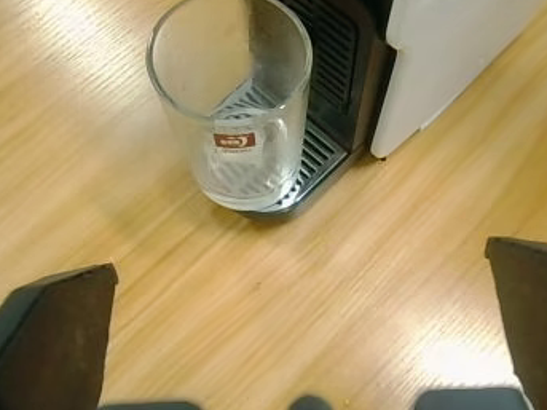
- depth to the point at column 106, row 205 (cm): 31.3
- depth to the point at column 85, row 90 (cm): 35.5
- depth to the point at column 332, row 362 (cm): 26.3
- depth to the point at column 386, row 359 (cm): 26.4
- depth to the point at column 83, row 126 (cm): 34.1
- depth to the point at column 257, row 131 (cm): 22.6
